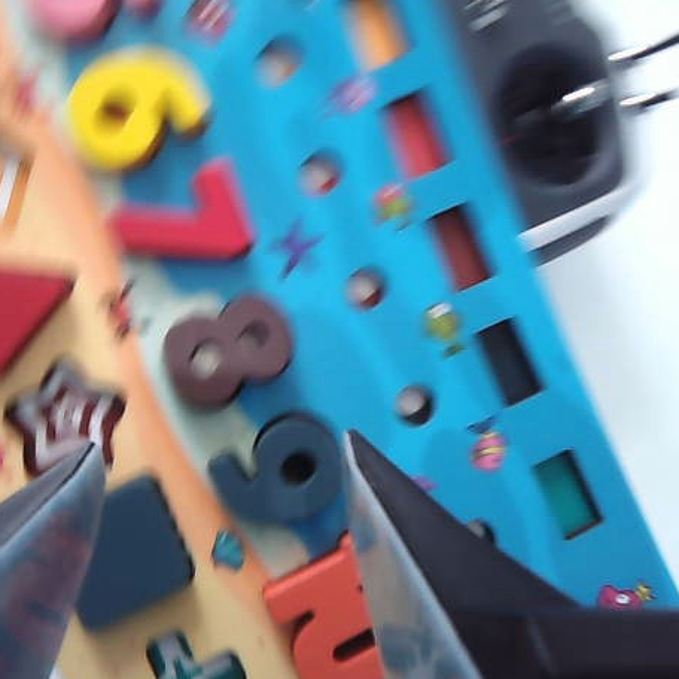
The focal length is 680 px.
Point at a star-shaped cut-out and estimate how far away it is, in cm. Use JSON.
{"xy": [66, 416], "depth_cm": 20.7}
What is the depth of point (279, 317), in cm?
20.2
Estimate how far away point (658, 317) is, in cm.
25.5
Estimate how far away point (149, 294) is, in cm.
20.7
